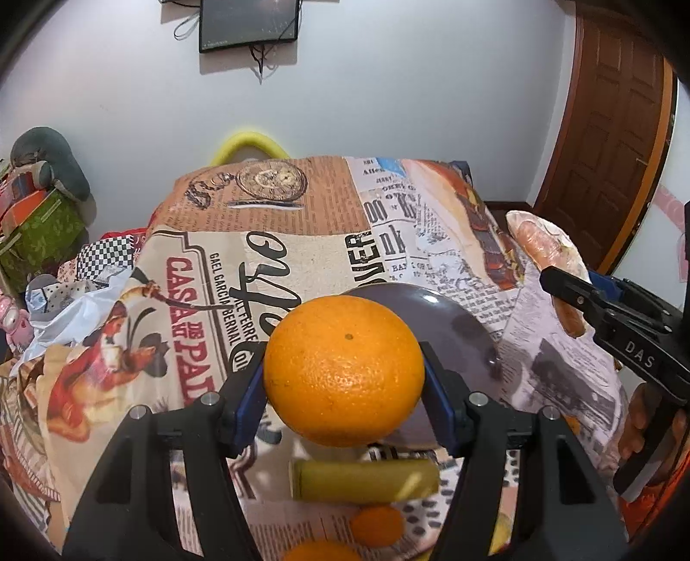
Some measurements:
The yellow-green cylinder @ (367, 479) sits 14 cm from the camera.
The straight-line distance between the yellow-green cylinder @ (367, 479) and the pomelo wedge @ (548, 255) is 20 cm.
The grey plate @ (457, 328) is at a depth of 27 cm.
Measured from the camera, the farther of pixel (136, 178) and the pomelo wedge @ (548, 255) is pixel (136, 178).
The distance from the camera to the newspaper-print cloth @ (207, 276) is 31 cm.
